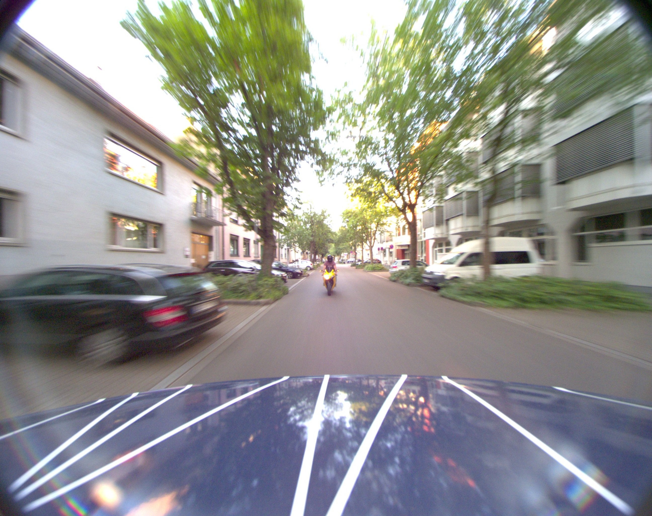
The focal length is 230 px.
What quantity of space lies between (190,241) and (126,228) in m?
3.91

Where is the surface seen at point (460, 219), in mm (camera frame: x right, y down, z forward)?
(10177, -3161, 17547)

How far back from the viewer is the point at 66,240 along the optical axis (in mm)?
7640

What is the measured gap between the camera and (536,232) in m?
15.0

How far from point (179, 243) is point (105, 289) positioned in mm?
11453

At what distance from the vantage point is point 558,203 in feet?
36.5

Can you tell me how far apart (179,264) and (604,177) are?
1960 centimetres

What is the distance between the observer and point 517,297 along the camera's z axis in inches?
270

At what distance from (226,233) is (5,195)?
12.9 meters

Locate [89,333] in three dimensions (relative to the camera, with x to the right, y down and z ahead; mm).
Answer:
(-3183, 980, 3072)

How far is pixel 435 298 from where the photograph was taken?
946cm

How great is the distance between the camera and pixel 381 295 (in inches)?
401

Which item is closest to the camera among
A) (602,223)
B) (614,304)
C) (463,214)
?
(614,304)

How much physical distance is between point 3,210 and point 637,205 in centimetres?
2196

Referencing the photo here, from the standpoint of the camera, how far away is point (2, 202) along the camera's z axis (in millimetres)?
6236

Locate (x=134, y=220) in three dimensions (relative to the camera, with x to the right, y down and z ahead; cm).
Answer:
(-868, -179, 1033)

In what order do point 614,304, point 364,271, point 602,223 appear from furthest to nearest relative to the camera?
1. point 364,271
2. point 602,223
3. point 614,304

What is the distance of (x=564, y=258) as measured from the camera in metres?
10.9

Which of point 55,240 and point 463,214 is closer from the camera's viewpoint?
point 55,240

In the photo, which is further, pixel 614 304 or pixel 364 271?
pixel 364 271

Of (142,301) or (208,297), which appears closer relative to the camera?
(142,301)

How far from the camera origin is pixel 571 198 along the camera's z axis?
9.40 metres

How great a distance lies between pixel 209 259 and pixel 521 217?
19928mm
